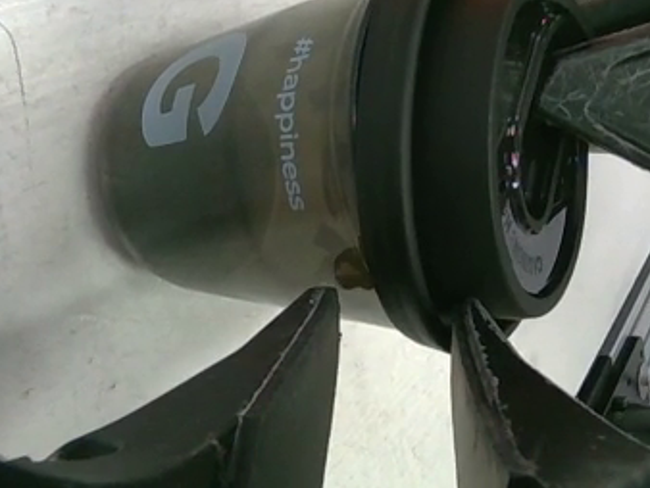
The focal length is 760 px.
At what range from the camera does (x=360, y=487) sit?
0.29 meters

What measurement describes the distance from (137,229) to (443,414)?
0.641 feet

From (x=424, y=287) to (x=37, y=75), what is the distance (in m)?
0.11

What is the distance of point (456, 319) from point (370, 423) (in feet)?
0.56

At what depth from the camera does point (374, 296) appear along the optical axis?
14.2 centimetres

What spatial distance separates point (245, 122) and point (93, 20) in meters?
0.07

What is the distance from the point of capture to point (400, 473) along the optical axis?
1.019 ft

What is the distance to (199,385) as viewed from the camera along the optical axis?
98mm

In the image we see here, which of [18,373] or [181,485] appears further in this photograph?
[18,373]

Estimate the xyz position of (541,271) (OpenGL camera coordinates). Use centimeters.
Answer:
(4.7, -0.6, -16.0)

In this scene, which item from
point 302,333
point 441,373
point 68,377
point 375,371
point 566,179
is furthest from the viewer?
point 441,373

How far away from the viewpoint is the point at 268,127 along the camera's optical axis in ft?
0.49

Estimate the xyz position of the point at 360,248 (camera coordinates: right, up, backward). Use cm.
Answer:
(0.7, -0.1, -13.7)

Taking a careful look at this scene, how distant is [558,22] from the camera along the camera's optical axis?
154 mm

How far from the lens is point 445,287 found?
0.456 ft

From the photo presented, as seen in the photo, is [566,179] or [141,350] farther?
[141,350]

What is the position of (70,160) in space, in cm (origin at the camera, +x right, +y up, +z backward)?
(-6.1, 2.0, -19.2)

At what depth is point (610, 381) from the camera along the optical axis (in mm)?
530

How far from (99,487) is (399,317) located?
0.09 m

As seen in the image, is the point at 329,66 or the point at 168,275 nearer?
the point at 329,66

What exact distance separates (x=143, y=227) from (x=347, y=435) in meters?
0.13

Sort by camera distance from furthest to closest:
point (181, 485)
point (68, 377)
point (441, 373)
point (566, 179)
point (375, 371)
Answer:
point (441, 373)
point (375, 371)
point (68, 377)
point (566, 179)
point (181, 485)

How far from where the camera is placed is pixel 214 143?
0.531ft
